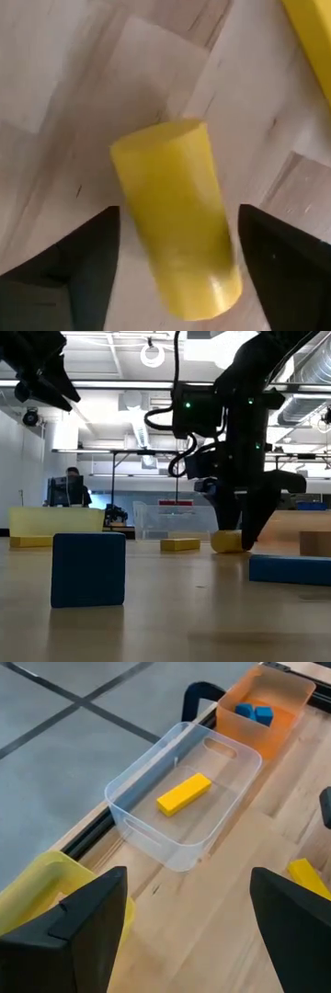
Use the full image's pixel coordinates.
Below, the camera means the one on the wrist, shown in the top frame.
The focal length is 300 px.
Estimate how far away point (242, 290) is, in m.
0.133
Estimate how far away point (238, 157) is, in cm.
11.6
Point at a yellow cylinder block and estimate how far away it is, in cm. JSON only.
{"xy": [177, 220], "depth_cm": 8.5}
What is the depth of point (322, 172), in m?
0.121
